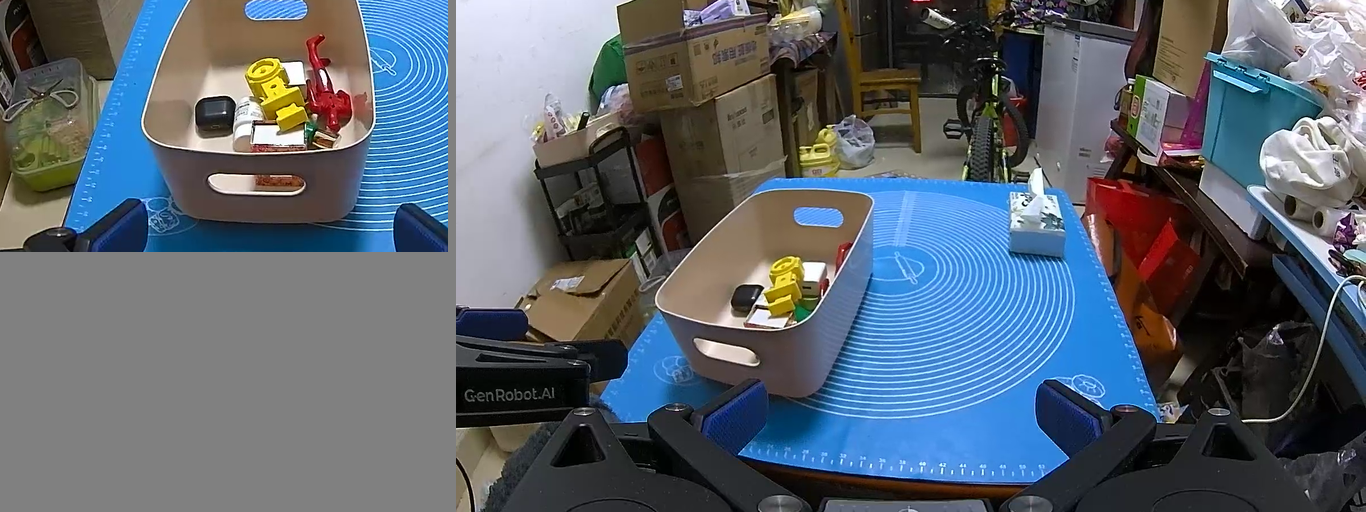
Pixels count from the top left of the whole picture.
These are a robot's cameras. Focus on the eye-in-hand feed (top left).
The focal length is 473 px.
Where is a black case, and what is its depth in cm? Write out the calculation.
Location: (214, 114)
Edge pixels: (194, 118), (235, 113)
Apparent size = √((235 − 194)² + (118 − 113)²) = 41 px
True size ≈ 4.7 cm
Depth = focal length × true size / apparent size = 473 × 4.7 / 41 = 54.2 cm
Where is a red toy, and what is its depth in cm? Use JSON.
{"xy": [326, 87], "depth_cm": 55.6}
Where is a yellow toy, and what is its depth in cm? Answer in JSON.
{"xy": [273, 87], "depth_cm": 50.8}
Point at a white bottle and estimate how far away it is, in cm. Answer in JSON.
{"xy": [245, 118], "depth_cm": 51.2}
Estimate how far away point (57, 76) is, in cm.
113.3
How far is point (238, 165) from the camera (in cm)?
37.4
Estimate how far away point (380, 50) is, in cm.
65.9
